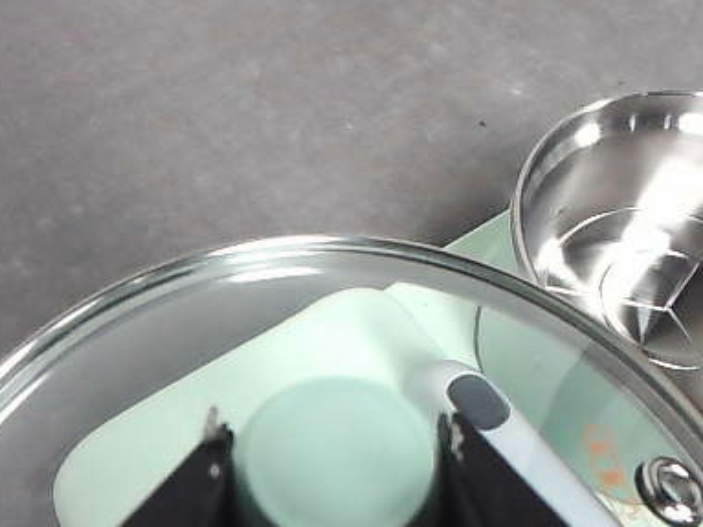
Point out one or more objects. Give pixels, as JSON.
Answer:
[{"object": "glass lid", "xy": [105, 357]}]

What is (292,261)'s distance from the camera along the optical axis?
0.18m

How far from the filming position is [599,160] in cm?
36.1

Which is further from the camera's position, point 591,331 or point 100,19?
point 100,19

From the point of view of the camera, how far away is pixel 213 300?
18.2 cm

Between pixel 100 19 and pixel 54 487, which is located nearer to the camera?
pixel 54 487

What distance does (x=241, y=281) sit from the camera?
18.4cm

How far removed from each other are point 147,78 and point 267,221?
0.460 feet

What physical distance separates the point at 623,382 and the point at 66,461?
0.373 feet

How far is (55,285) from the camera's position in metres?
0.46

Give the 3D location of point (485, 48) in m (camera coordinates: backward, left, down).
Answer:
(-0.572, -0.092, -0.148)

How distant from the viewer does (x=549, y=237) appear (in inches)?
14.31

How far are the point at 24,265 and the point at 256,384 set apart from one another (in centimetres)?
32.3

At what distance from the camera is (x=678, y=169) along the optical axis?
14.74 inches

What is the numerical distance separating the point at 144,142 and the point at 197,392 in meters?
0.36

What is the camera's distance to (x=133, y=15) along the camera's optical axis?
1.881ft

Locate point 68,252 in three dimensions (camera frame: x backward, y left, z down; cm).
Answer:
(-46.7, 15.9, -0.6)

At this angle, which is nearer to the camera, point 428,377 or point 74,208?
point 428,377
